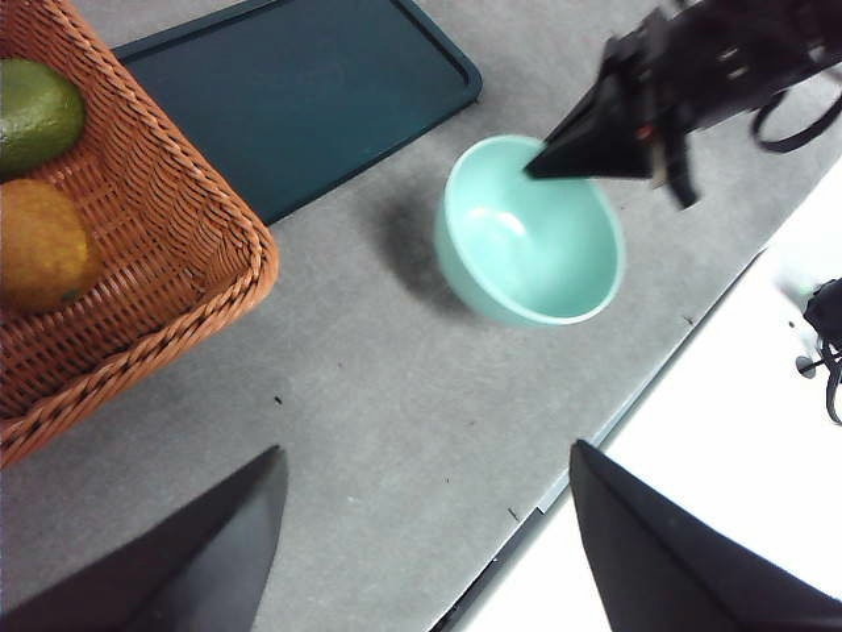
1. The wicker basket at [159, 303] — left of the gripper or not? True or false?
true
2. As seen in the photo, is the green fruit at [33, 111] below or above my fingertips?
Above.
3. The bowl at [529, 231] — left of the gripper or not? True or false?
false
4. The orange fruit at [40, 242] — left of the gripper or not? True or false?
true
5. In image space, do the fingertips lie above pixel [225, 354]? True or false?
False.
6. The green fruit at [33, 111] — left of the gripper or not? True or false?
true
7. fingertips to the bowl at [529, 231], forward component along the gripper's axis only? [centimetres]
Approximately 31.9 cm.
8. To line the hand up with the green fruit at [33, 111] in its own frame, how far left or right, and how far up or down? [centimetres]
Left 21.3 cm, up 6.2 cm.
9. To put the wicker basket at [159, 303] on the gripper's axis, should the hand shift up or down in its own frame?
Down.
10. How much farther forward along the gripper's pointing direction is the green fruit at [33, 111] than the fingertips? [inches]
About 9.2 in.
